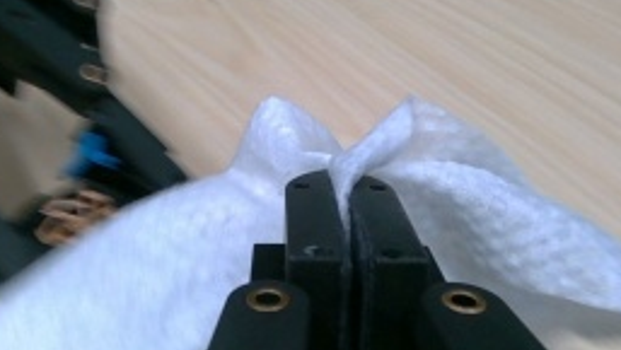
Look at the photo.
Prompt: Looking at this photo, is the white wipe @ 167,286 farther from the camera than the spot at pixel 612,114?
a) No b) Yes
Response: a

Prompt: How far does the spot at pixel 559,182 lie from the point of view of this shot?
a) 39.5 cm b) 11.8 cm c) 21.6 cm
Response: c

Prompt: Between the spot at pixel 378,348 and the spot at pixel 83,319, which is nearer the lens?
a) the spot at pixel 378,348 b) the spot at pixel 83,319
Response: a

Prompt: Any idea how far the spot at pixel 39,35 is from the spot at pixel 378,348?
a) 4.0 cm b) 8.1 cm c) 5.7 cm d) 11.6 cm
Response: d

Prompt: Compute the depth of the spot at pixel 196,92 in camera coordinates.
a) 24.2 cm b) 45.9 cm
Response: a

